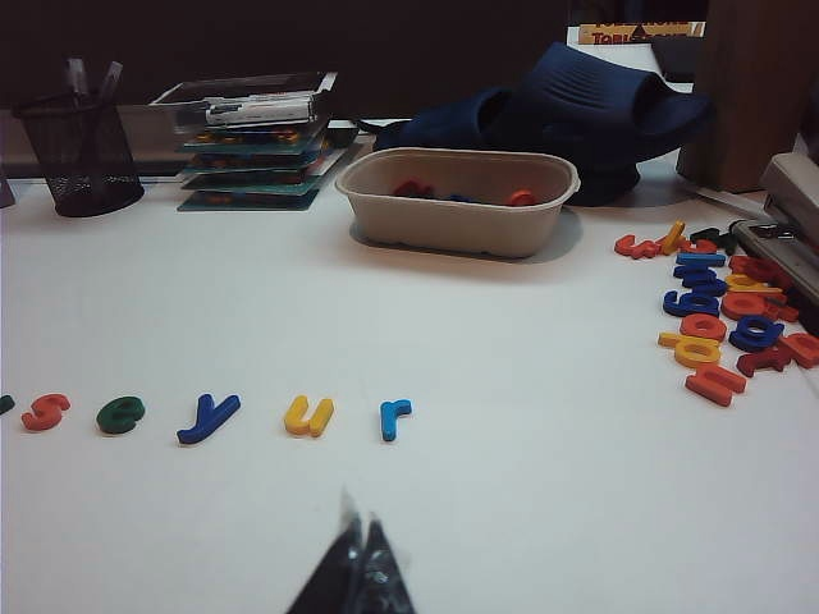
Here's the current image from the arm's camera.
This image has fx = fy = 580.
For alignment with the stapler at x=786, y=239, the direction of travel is right.
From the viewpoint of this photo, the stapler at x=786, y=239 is 16.4 in away.
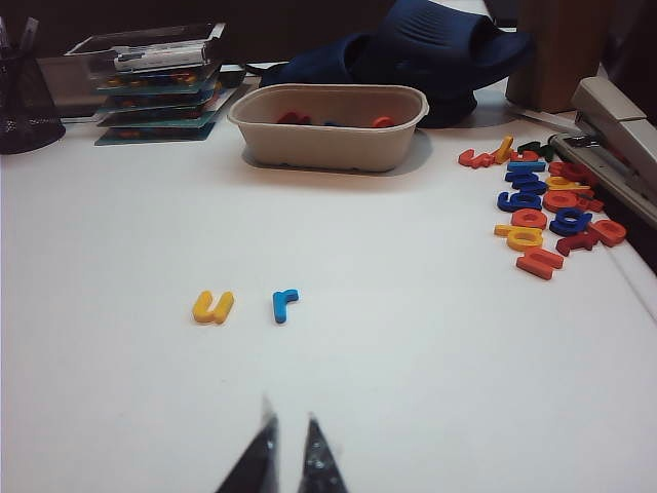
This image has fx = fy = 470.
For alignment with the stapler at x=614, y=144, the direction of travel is right.
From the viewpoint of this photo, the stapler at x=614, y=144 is 14.8 in away.
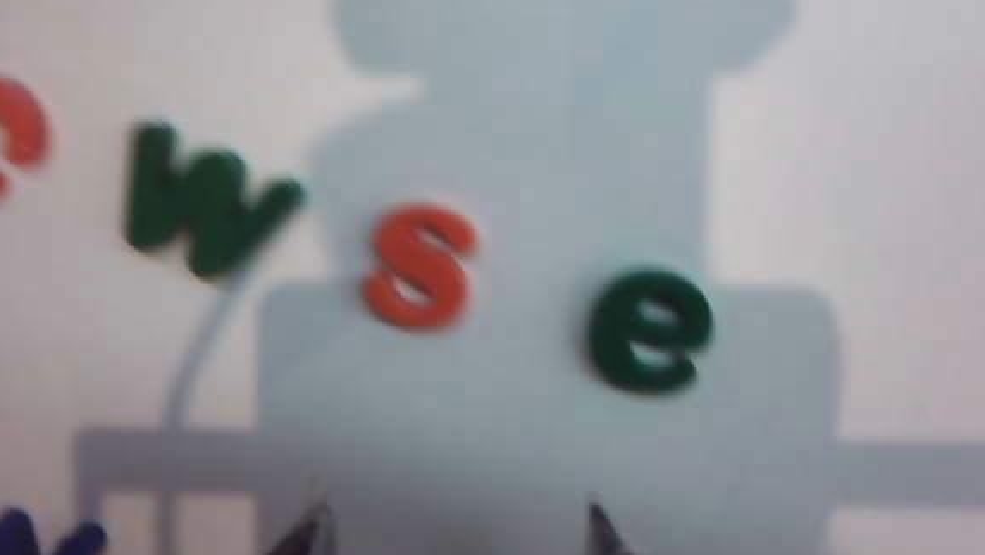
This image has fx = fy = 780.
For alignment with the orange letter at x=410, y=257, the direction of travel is left.
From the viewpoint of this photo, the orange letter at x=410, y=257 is 5.7 in away.
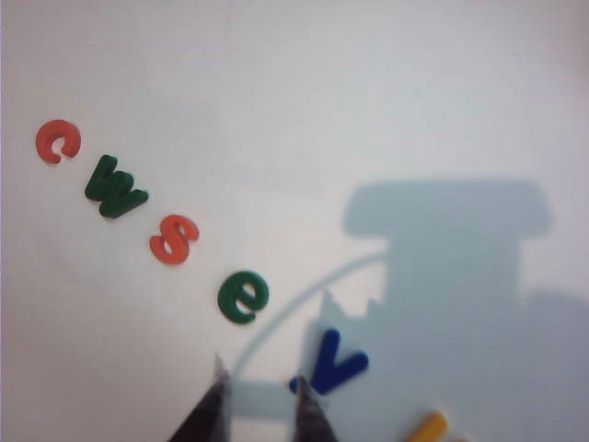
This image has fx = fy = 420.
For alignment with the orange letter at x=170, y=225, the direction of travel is left.
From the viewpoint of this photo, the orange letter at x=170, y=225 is 8.2 in away.
